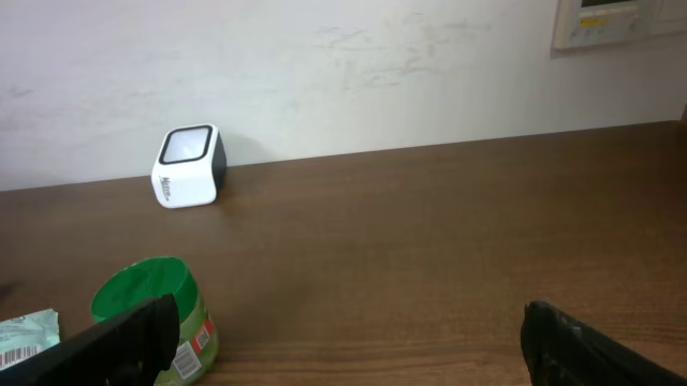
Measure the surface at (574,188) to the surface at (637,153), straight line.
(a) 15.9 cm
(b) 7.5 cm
a
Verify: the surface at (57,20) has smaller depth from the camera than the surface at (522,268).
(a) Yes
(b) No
b
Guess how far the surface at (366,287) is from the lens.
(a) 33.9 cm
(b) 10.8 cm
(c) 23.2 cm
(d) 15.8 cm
a
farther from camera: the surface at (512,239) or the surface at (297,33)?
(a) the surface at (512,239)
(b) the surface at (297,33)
b
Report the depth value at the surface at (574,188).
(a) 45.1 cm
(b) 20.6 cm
a
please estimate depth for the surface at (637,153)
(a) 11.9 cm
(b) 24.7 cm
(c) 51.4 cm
c
